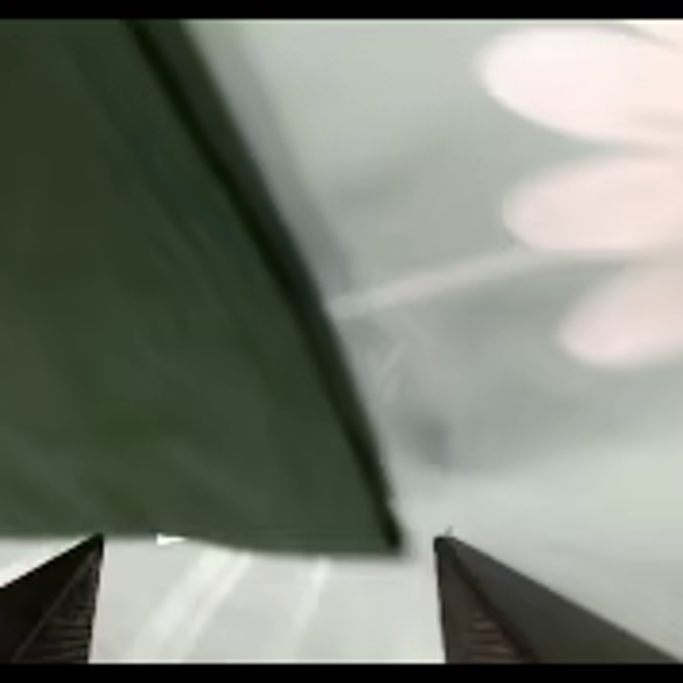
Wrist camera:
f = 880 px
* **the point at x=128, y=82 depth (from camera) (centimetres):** 16.8
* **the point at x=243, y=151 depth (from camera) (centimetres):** 16.6
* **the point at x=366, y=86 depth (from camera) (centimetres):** 15.1
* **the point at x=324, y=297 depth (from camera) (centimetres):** 17.8
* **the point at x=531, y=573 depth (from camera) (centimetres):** 19.5
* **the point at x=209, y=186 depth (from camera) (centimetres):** 17.4
